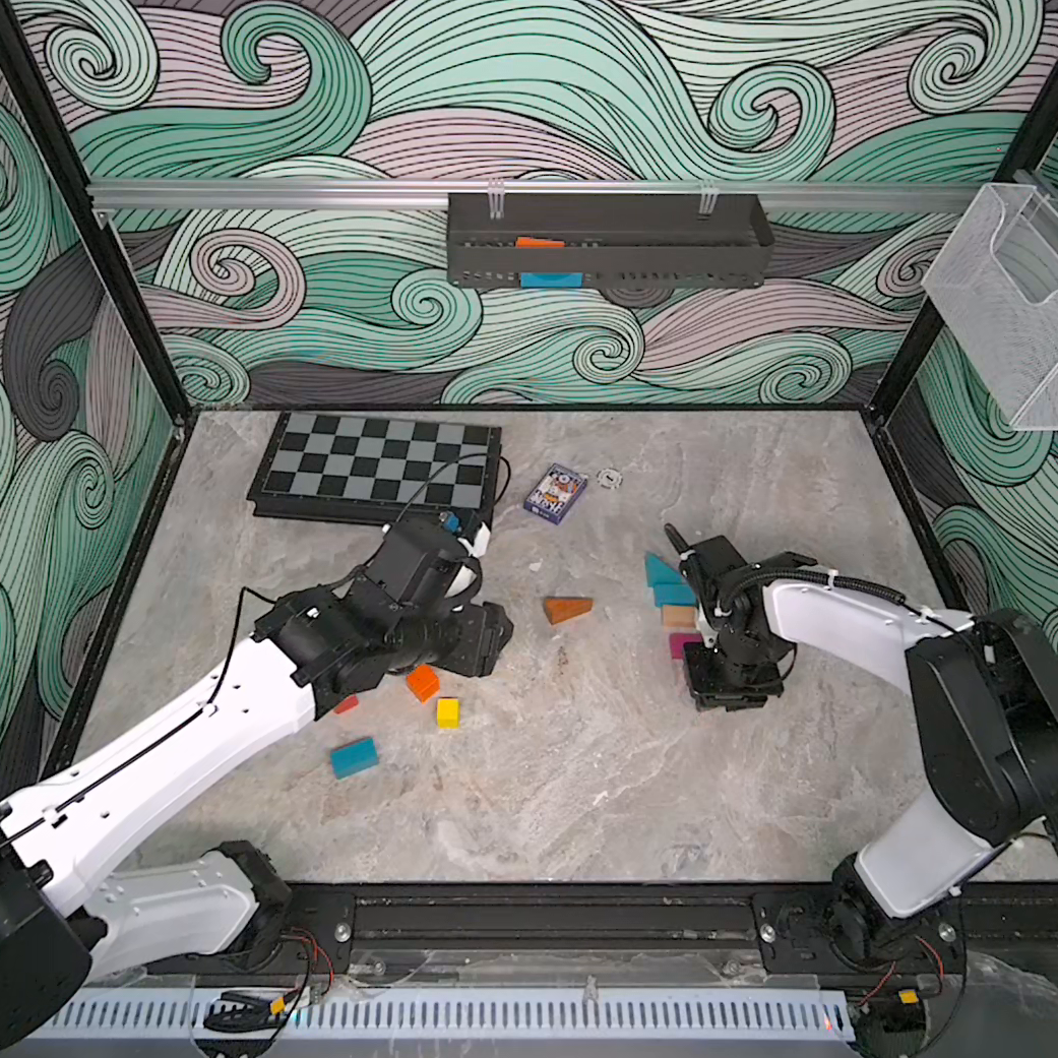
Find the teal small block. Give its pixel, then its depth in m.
(359, 755), 0.871 m
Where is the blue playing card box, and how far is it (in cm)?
(557, 494), 109.7 cm
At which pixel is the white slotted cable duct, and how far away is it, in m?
(190, 1015), 0.709 m
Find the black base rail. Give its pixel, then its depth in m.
(1032, 932), 0.762 m
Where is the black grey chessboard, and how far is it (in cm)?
(320, 467), 110.7 cm
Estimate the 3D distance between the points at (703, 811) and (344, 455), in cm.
68.2
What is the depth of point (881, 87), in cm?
88.8
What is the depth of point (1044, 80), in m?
0.874
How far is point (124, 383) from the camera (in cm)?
111.3
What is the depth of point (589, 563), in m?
1.046
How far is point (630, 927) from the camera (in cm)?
76.2
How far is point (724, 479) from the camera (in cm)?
114.0
